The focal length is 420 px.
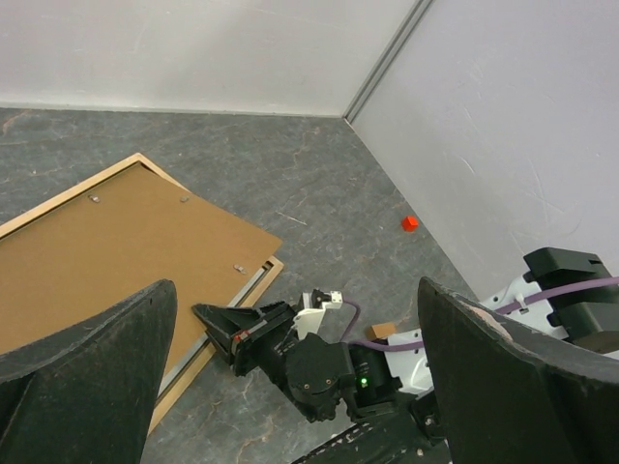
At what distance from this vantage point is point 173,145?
82.2 centimetres

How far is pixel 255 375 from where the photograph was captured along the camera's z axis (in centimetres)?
61.2

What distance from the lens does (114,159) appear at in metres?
0.736

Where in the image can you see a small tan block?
[381, 332]

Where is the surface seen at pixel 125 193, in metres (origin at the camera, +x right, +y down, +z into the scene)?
(-0.312, -0.065, 0.698)

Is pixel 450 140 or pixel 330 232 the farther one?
pixel 450 140

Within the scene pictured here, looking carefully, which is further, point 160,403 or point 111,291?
point 111,291

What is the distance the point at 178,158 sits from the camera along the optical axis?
0.807 meters

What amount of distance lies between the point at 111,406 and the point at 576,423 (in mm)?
93

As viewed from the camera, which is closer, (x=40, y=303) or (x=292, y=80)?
(x=40, y=303)

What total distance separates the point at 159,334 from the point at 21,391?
63 millimetres

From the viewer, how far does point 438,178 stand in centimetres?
104.5

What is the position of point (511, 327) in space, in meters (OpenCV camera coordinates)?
(0.046, 0.022, 0.097)

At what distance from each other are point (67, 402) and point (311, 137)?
1021 millimetres

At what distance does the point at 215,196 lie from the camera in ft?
2.591

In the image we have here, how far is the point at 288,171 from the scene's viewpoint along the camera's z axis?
938 millimetres

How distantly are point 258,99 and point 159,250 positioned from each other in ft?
1.678

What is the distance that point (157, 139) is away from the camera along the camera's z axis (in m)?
0.811
